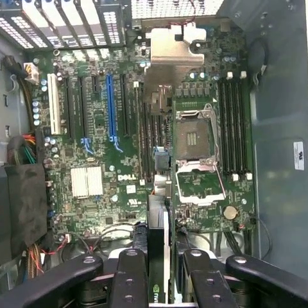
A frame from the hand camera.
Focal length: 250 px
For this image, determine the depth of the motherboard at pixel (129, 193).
Roughly 37.4 cm

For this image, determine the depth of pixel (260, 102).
Roughly 36.0 cm

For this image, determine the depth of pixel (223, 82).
Roughly 37.7 cm

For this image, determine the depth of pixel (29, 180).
Roughly 29.9 cm

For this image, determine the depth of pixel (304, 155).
Roughly 26.1 cm

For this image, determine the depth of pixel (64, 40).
Roughly 34.2 cm

